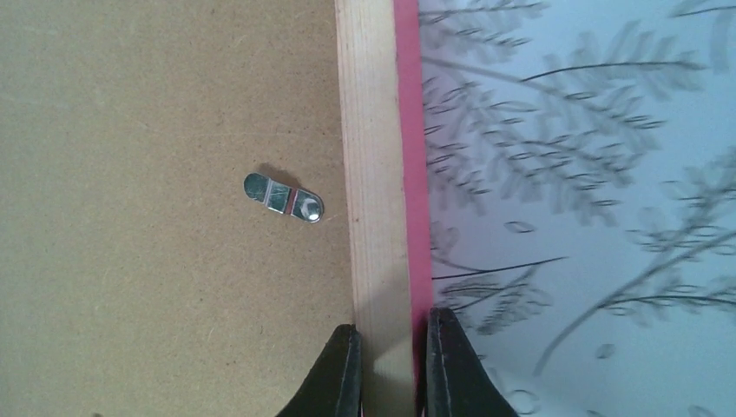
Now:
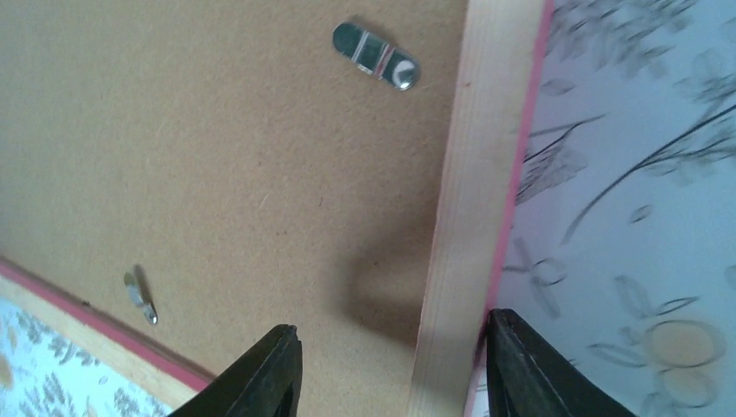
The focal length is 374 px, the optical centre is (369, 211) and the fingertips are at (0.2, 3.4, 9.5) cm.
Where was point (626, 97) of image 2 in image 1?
[583, 241]
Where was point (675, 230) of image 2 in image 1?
[638, 368]
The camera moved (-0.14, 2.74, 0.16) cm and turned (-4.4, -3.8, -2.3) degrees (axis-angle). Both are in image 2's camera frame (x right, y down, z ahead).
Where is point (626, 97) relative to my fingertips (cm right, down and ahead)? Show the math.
Match in image 1: (583, 241)
Lens distortion: small
With the camera's turn undone = (583, 241) rotated by (4.4, 3.8, 2.3) degrees = (615, 222)
Disparity in y = 222 - 97 = 125 px
Pixels from centre = 222 - 211 = 11 px
Depth = (focal length * move down - pixels from centre * move ahead) / disparity = (374 * 2.74 - 11 * 0.16) / 125 = (1024.76 - 1.76) / 125 = 1023 / 125 = 8.2 cm
Right of the camera = (x - centre x) * depth / focal length = (626 - 369) * 8.2 / 374 = 5.6 cm
Down from the camera = (y - centre y) * depth / focal length = (97 - 211) * 8.2 / 374 = -2.5 cm
Offset = (right, down, depth) - fingertips = (5.6, -2.5, 8.2) - (0.2, 3.4, 9.5) = (5.4, -5.9, -1.3) cm
Between the fingers? no
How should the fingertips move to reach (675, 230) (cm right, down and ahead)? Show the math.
Match in image 1: (638, 368)
Lens distortion: small
With the camera's turn undone = (638, 368) rotated by (4.4, 3.8, 2.3) degrees = (662, 353)
Disparity in y = 353 - 230 = 123 px
Pixels from centre = 353 - 211 = 142 px
Depth = (focal length * move down - pixels from centre * move ahead) / disparity = (374 * 2.74 - 142 * 0.16) / 123 = (1024.76 - 22.72) / 123 = 1002.04 / 123 = 8.1 cm
Right of the camera = (x - centre x) * depth / focal length = (675 - 369) * 8.1 / 374 = 6.6 cm
Down from the camera = (y - centre y) * depth / focal length = (230 - 211) * 8.1 / 374 = 0.4 cm
Offset = (right, down, depth) - fingertips = (6.6, 0.4, 8.1) - (0.2, 3.4, 9.5) = (6.4, -3.0, -1.4) cm
Between the fingers? no
